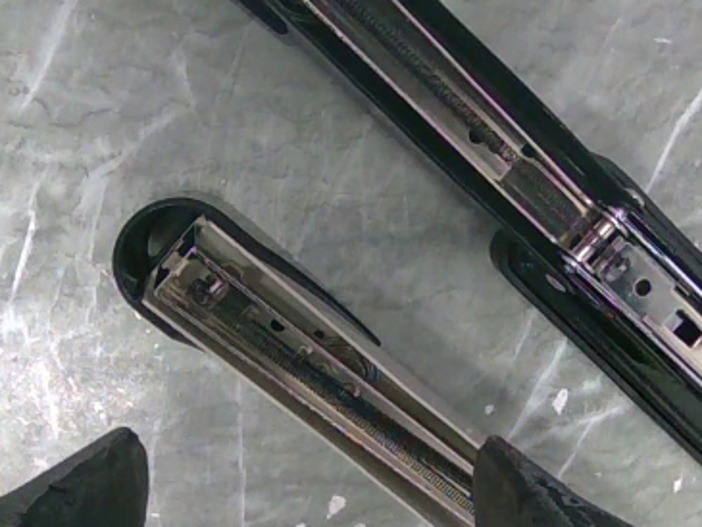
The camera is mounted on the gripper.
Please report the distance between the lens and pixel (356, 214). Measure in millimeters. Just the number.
202

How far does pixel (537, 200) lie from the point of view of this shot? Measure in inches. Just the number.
7.1

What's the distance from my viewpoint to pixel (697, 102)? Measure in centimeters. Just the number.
20.7

